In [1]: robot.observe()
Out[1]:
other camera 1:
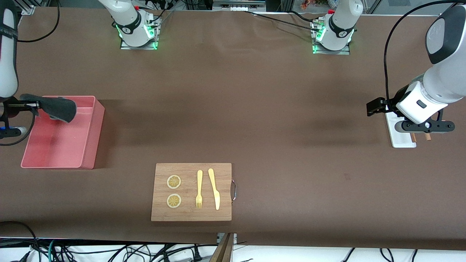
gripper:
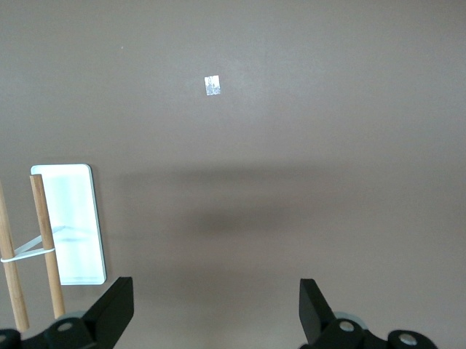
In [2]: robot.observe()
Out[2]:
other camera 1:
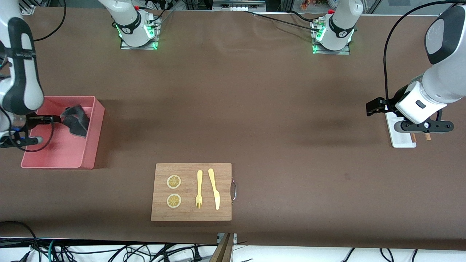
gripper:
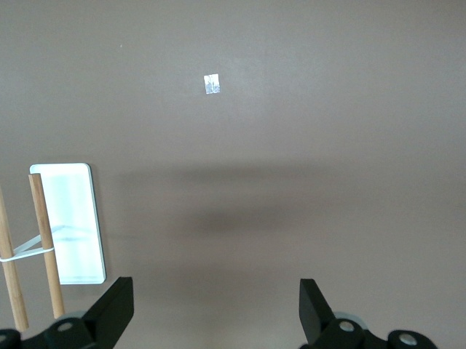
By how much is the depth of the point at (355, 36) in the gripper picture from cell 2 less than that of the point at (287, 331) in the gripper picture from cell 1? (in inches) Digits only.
4.7
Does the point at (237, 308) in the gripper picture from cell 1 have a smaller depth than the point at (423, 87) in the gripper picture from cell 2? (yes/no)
No.
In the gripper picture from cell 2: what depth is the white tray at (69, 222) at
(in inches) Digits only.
20.7
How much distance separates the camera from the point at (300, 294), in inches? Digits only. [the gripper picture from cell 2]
5.6
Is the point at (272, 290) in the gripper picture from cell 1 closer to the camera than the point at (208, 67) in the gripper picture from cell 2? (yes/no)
No.
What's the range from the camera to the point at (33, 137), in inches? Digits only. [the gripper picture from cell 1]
19.7
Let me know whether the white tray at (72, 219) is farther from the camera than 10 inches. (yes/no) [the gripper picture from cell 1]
Yes.
